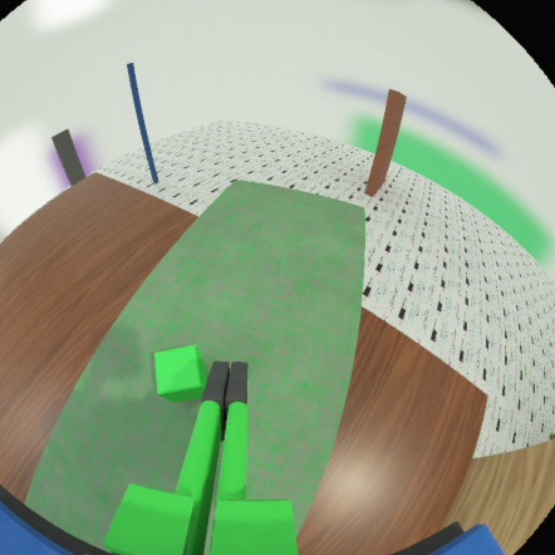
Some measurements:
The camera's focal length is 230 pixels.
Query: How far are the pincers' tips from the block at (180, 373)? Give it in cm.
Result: The block at (180, 373) sits 5.4 cm from the gripper's fingertips.
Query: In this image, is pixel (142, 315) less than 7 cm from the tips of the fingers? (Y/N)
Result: N
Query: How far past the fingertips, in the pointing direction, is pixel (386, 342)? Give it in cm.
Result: Measured along the approach axis, the fingertips are short of pixel (386, 342) by 8.0 cm.
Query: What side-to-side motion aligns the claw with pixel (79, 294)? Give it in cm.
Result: To be in line with pixel (79, 294), the fingertips should slide 21.3 cm to the left.
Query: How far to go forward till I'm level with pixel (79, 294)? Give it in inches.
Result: Measured along the approach axis, the fingertips are short of pixel (79, 294) by 5.1 in.
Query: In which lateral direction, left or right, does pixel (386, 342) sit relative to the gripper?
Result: The lateral correction needed for pixel (386, 342) is to the right.
